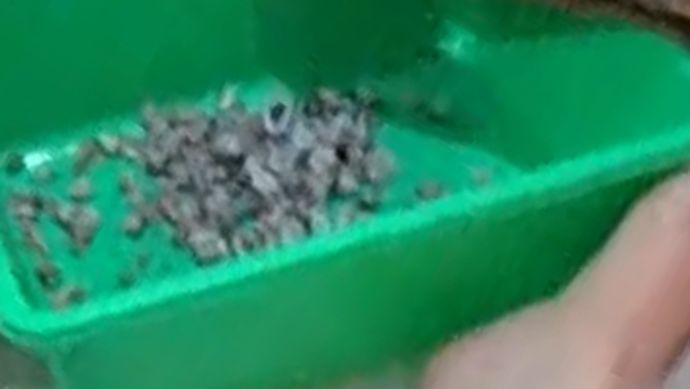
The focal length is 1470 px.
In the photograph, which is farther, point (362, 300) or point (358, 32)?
point (358, 32)

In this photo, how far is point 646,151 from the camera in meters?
0.73

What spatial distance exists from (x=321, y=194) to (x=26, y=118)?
192mm

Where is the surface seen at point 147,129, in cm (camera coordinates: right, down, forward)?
(-12.4, -4.1, 92.2)

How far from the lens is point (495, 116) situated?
3.015 ft

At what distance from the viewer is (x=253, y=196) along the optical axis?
87.3cm

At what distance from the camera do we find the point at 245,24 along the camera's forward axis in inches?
36.55

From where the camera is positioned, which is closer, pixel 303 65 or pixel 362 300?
pixel 362 300

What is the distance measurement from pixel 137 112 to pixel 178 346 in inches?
10.92

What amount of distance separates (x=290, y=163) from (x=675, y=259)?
25.0cm

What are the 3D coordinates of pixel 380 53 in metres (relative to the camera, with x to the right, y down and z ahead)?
(0.022, -0.089, 0.941)

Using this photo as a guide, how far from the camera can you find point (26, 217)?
86.4 cm

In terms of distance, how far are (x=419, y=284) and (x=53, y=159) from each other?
11.34 inches

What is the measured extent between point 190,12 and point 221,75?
0.153 feet

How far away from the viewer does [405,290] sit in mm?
739

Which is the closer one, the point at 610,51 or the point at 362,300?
the point at 362,300

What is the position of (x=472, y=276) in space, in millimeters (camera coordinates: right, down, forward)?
(65, 42, 748)

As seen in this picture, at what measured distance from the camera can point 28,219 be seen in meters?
0.86

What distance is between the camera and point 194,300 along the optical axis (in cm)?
67.4

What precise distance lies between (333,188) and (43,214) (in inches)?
6.84

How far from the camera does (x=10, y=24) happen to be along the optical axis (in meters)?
0.88
